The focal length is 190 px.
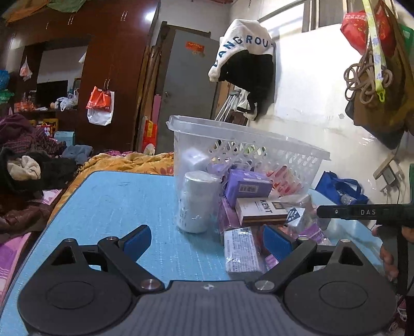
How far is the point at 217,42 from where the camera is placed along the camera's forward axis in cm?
227.0

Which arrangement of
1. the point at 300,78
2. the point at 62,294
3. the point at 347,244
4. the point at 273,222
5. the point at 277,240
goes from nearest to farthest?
the point at 62,294 < the point at 347,244 < the point at 277,240 < the point at 273,222 < the point at 300,78

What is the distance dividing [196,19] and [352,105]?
2.903 metres

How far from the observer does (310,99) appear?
3.083 ft

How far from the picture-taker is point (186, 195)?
21.9 cm

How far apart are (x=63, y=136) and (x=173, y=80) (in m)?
1.641

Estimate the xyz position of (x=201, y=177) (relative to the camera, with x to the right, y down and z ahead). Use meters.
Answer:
(-0.006, -0.006, 0.221)

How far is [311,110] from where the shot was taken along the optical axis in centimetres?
93.7

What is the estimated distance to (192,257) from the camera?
0.654 ft

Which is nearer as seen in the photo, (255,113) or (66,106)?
(255,113)

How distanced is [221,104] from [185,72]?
69.7 cm

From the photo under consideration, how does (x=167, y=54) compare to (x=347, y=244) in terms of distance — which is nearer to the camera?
(x=347, y=244)

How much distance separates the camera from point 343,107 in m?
0.722

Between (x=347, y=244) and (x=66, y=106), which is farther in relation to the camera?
(x=66, y=106)

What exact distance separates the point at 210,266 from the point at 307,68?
4.169 feet

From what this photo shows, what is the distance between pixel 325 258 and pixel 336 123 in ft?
3.197

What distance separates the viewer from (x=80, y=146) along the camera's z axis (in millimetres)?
1232

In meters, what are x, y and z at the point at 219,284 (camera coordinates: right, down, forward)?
(0.004, 0.036, 0.061)

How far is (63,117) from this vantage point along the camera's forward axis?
185.3cm

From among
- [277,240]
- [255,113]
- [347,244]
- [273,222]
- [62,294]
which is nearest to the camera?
[62,294]

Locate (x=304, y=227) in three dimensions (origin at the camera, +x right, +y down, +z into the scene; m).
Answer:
(0.122, 0.056, 0.214)

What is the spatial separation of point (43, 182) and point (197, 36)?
2.656m

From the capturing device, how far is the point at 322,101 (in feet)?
2.800
